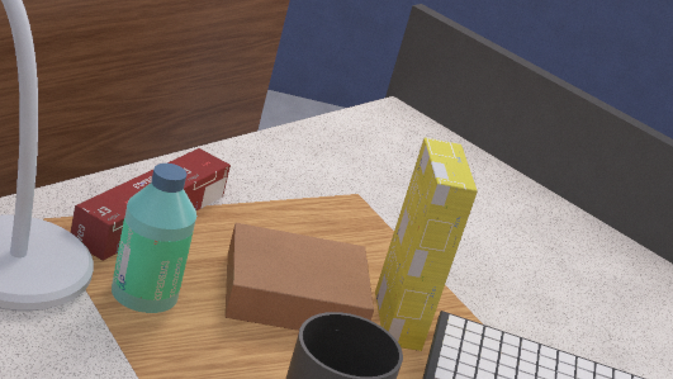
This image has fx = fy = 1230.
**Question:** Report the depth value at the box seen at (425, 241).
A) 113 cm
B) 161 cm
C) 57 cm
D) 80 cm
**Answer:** A

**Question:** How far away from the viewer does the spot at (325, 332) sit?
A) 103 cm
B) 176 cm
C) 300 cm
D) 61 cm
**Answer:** A

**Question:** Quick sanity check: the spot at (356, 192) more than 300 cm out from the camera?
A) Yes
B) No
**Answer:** B

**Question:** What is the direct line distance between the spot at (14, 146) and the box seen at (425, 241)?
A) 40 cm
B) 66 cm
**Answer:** B

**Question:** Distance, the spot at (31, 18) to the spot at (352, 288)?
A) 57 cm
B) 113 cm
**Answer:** A

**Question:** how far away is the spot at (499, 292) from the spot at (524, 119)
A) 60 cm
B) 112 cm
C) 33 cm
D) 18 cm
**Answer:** C

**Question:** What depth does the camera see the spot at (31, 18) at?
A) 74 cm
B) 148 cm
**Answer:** B

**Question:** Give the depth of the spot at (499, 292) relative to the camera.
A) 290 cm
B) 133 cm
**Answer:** B

